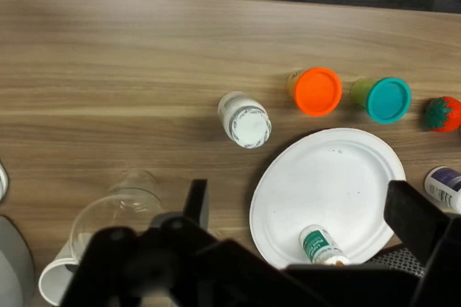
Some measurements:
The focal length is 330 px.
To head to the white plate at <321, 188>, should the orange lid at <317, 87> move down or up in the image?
Down.

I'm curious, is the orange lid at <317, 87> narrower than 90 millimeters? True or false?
True.

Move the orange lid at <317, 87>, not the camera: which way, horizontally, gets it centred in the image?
Left.

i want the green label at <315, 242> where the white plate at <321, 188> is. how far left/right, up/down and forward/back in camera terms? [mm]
Right 12 millimeters / up 69 millimeters / forward 16 millimeters.

